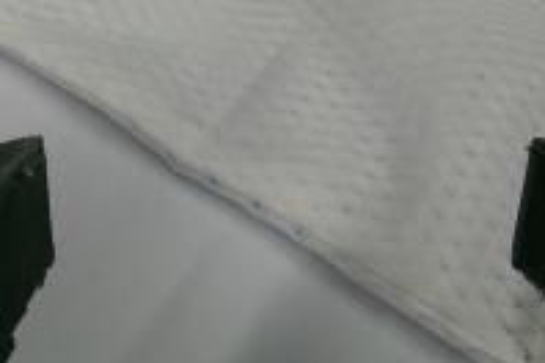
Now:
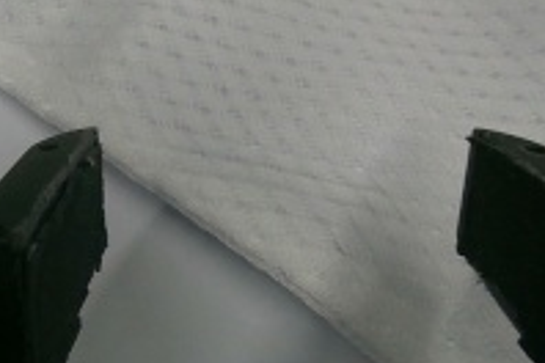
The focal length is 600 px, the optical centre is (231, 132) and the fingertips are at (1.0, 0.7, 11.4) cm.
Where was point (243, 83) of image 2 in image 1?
out of view
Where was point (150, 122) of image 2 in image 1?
[12, 14]
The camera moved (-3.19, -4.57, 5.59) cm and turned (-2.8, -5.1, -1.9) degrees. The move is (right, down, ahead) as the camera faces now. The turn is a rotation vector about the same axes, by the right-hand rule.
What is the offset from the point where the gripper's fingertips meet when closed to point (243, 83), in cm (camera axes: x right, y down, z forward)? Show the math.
Match in image 1: out of view, so can't triangulate
Depth by eye ≈ 14.1 cm
Right of the camera = (x - centre x) · depth / focal length = (243 - 231) · 14.1 / 600 = 0.3 cm
Down from the camera = (y - centre y) · depth / focal length = (83 - 132) · 14.1 / 600 = -1.2 cm
Offset = (right, down, depth) - fingertips = (0.3, -1.2, 14.1) - (1.0, 0.7, 11.4) = (-0.7, -1.9, 2.7) cm
Would closing now pinch that exact spot? no
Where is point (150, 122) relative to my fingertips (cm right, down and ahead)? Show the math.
Match in image 1: (12, 14)
Lens distortion: small
With the camera's turn undone = (12, 14) rotated by (2.8, 5.1, 1.9) degrees = (73, -19)
Disparity in y = -19 - 122 = -141 px
Pixels from centre = -19 - 132 = -151 px
Depth = (focal length · move down - pixels from centre · move ahead) / disparity = (600 · (-4.57) - (-151) · 5.59) / (-141) = (-2742 - (-844.09)) / (-141) = -1897.91 / (-141) = 13.5 cm
Right of the camera = (x - centre x) · depth / focal length = (150 - 231) · 13.5 / 600 = -1.8 cm
Down from the camera = (y - centre y) · depth / focal length = (122 - 132) · 13.5 / 600 = -0.2 cm
Offset = (right, down, depth) - fingertips = (-1.8, -0.2, 13.5) - (1.0, 0.7, 11.4) = (-2.8, -0.9, 2.1) cm
Would closing now pinch that exact spot? no
